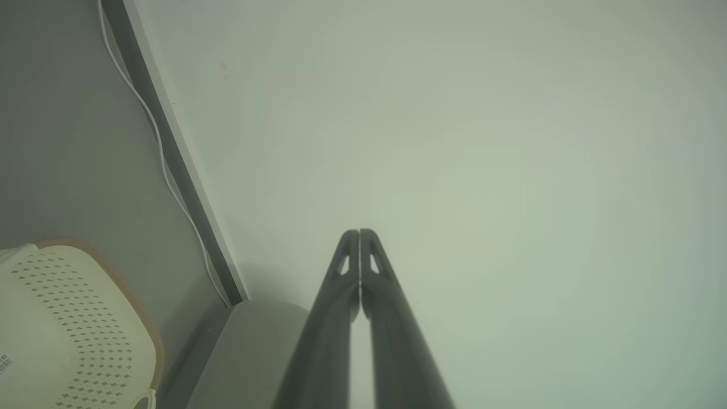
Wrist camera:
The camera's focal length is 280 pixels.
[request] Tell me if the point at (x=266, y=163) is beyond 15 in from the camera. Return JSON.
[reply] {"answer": true}
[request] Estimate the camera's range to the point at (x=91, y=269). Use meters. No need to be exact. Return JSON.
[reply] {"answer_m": 0.34}
